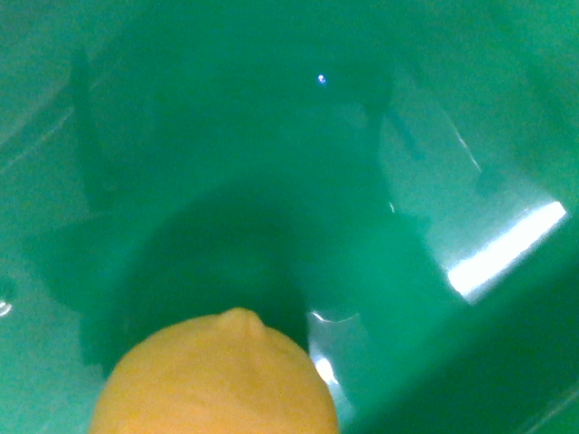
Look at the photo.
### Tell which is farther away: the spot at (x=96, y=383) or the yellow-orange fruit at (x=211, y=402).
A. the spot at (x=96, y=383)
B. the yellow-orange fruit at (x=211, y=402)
A

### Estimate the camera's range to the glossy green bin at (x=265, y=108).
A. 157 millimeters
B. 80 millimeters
A

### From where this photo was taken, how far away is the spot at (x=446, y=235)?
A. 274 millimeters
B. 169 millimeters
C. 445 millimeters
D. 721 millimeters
B

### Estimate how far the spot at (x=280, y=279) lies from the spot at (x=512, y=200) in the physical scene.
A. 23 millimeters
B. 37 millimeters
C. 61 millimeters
C

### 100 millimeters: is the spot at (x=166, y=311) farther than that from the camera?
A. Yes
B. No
A

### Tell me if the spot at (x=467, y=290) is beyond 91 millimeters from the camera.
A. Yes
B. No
A

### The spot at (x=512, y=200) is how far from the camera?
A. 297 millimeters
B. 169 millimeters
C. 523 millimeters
B

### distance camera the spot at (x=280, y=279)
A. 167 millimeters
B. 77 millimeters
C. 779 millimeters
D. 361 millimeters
A

